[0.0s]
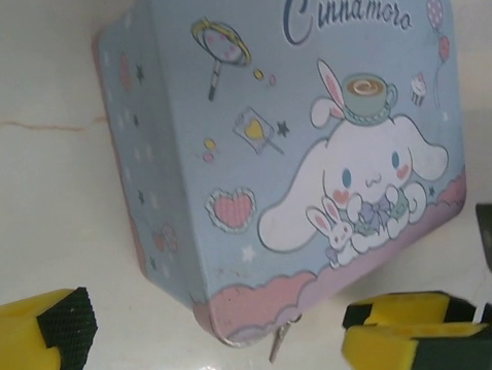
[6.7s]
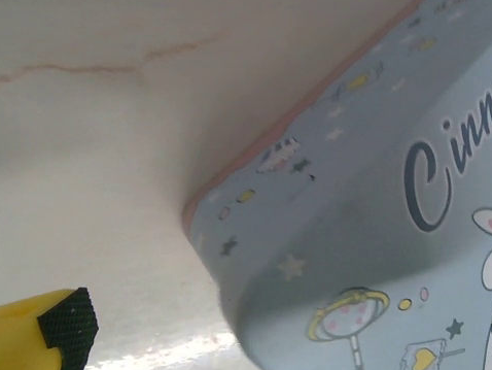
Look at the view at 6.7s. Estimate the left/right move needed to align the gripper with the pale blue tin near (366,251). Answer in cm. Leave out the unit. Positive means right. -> 1.6
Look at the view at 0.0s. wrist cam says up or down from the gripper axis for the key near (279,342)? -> down
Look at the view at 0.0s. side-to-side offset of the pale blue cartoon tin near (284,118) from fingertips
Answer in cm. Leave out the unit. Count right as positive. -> -0.2
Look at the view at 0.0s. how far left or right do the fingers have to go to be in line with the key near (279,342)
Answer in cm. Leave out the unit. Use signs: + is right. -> -0.6
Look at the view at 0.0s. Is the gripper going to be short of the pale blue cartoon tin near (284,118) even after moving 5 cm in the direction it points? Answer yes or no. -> Yes.
